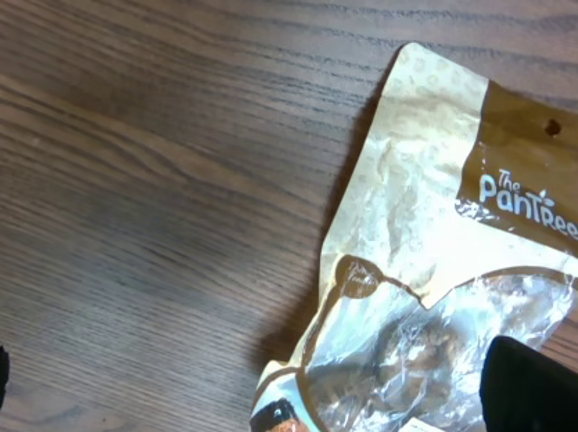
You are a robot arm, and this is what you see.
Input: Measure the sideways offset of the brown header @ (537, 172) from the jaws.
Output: 5.2 in right
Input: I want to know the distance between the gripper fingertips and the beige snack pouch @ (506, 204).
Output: 6.2 in
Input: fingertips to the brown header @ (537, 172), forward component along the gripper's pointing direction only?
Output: 4.4 in
